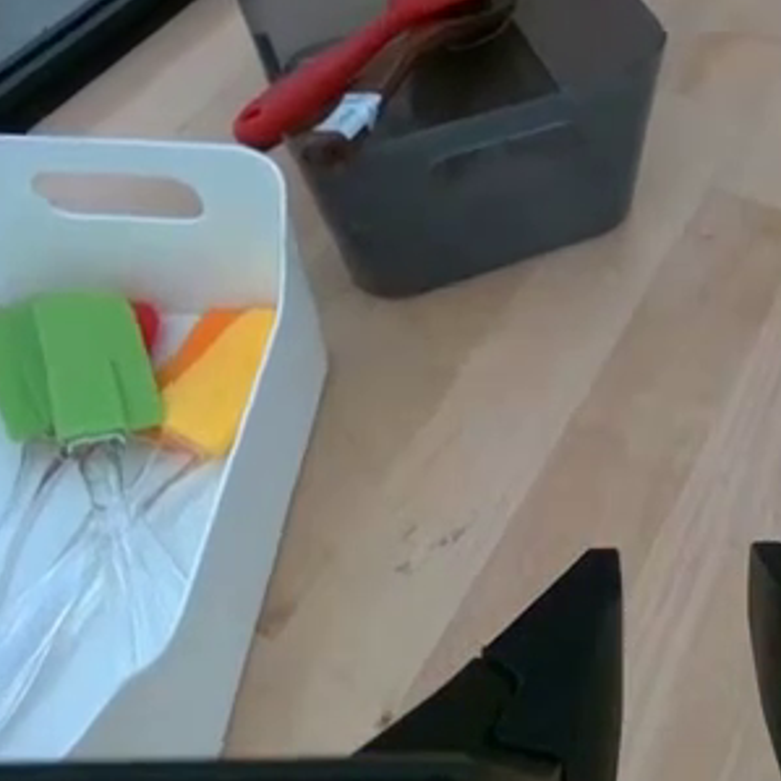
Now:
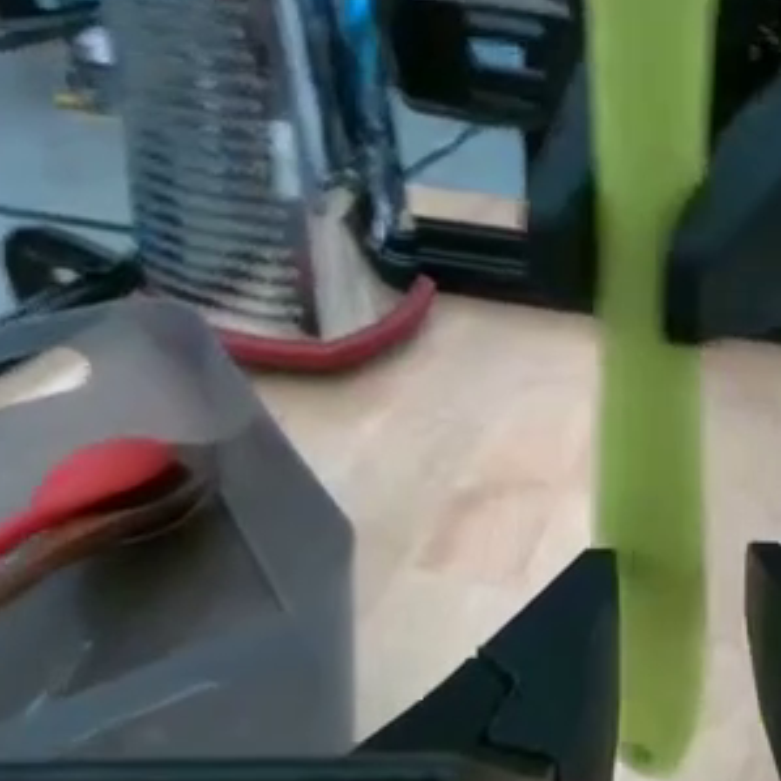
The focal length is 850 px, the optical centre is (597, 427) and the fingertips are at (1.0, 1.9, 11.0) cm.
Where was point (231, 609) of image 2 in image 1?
[531, 93]
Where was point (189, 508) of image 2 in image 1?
[494, 27]
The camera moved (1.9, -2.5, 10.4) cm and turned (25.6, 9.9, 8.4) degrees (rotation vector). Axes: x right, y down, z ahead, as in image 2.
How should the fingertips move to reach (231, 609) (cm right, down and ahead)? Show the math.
In image 1: (531, 93)
Lens distortion: small
Without the rotation = (531, 93) rotated by (-25.6, -9.9, -8.4) degrees = (368, 508)
Disparity in x = 368 - 231 = 137 px
Pixels from centre = 368 - 597 = -229 px
Depth = (focal length × move right - pixels from centre × move ahead) / disparity = (850 × 1.9 - (-229) × 10.4) / 137 = (1615 - (-2381.6)) / 137 = 3996.6 / 137 = 29.2 cm
Right of the camera = (x - centre x) × depth / focal length = (231 - 597) × 29.2 / 850 = -12.6 cm
Down from the camera = (y - centre y) × depth / focal length = (609 - 427) × 29.2 / 850 = 6.3 cm
From the fingertips = (right, down, depth) - fingertips = (-12.6, 6.3, 29.2) - (1.0, 1.9, 11.0) = (-13.6, 4.4, 18.2) cm
Between the fingers? no
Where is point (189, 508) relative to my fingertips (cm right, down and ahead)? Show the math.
In image 1: (494, 27)
Lens distortion: small
Without the rotation = (494, 27) rotated by (-25.6, -9.9, -8.4) degrees = (328, 454)
Disparity in x = 328 - 189 = 139 px
Pixels from centre = 328 - 597 = -269 px
Depth = (focal length × move right - pixels from centre × move ahead) / disparity = (850 × 1.9 - (-269) × 10.4) / 139 = (1615 - (-2797.6)) / 139 = 4412.6 / 139 = 31.7 cm
Right of the camera = (x - centre x) × depth / focal length = (189 - 597) × 31.7 / 850 = -15.2 cm
Down from the camera = (y - centre y) × depth / focal length = (508 - 427) × 31.7 / 850 = 3.0 cm
From the fingertips = (right, down, depth) - fingertips = (-15.2, 3.0, 31.7) - (1.0, 1.9, 11.0) = (-16.2, 1.1, 20.7) cm
Between the fingers? no
